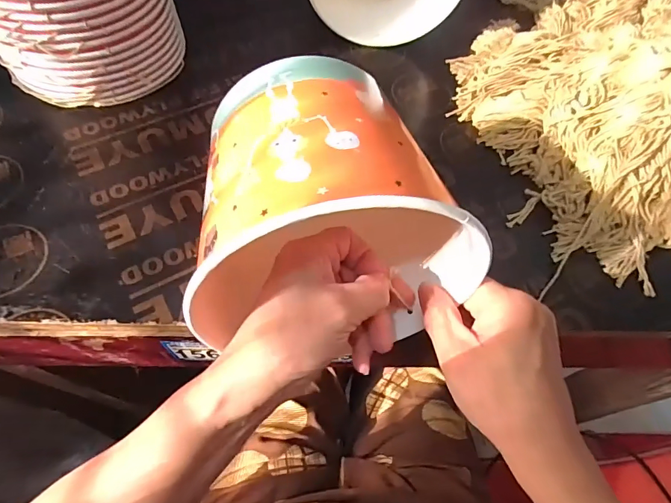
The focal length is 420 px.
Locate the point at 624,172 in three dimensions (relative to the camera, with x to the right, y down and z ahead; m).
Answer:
(0.236, -0.064, 0.339)

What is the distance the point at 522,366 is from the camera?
0.221 m

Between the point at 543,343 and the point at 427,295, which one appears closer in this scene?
the point at 543,343

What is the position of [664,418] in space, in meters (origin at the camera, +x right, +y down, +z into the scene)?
(1.278, 0.650, 1.613)

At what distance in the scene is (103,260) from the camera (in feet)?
1.058

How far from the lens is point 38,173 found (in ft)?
1.177

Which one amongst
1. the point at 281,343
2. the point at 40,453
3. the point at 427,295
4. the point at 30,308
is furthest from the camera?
the point at 40,453

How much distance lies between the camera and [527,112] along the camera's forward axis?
39.7cm

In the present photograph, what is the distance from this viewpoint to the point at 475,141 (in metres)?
0.402

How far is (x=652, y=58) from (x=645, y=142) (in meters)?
0.098

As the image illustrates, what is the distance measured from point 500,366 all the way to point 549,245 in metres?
0.168

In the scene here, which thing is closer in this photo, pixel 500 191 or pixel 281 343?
pixel 281 343

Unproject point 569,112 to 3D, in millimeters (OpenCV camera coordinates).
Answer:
(213, -127, 380)

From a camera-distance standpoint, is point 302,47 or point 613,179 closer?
point 613,179

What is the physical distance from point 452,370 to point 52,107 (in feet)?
1.382

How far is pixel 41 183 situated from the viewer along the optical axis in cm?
35.4

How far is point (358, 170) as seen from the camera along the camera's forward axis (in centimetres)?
18.6

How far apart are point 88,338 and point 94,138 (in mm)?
183

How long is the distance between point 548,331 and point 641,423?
6.238 ft

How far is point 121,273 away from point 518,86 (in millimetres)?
395

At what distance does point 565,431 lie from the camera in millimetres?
221

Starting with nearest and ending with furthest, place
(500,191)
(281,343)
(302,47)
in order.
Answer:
(281,343) → (500,191) → (302,47)

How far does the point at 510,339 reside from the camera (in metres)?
0.226
